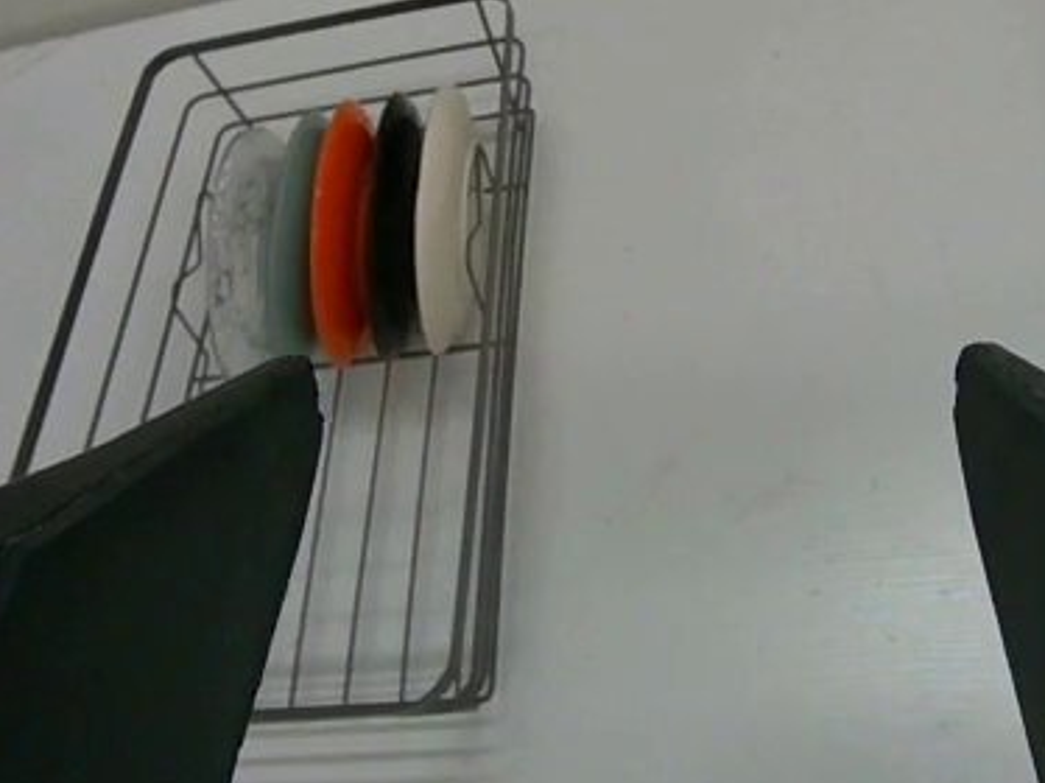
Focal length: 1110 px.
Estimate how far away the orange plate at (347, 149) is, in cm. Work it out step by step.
Real span ≈ 13.8 cm
Edges: (333, 361), (346, 101)
Span in pixels = √((346 - 333)² + (361 - 101)²) = 260 px
Distance = focal length × real span / span in pixels = 1110 × 13.8 / 260 = 58.9 cm
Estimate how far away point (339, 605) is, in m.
0.59
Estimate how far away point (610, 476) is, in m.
0.59
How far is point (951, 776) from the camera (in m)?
0.48
